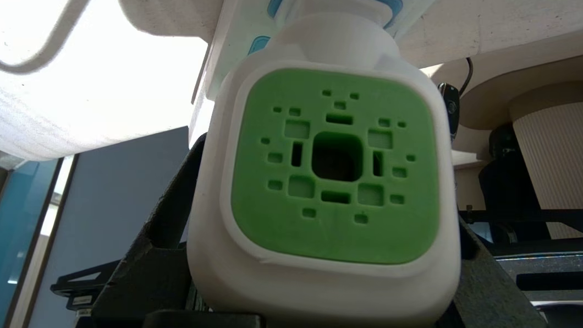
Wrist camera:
Which is the closer of the two, the surface at (70, 86) or the surface at (16, 130)?
Options: the surface at (16, 130) | the surface at (70, 86)
the surface at (70, 86)
Kindly provide the distance between the surface at (168, 115) and the surface at (110, 60).
Options: 2 cm | 5 cm
5 cm
What's the range from the camera to the surface at (124, 45)?
Options: 9 cm | 14 cm
14 cm
Looking at this photo, what's the depth of the surface at (168, 115)?
Options: 5 cm | 10 cm | 39 cm | 19 cm
19 cm
What's the depth of the surface at (110, 60) in this frame?
Options: 9 cm | 5 cm | 15 cm
15 cm
Check whether the distance from the camera to the surface at (77, 36) is below 20 cm.
Options: Yes | No
Yes
How far away does the surface at (170, 65) sit from the point where this was shot?
Options: 31 cm | 63 cm | 16 cm | 125 cm
16 cm
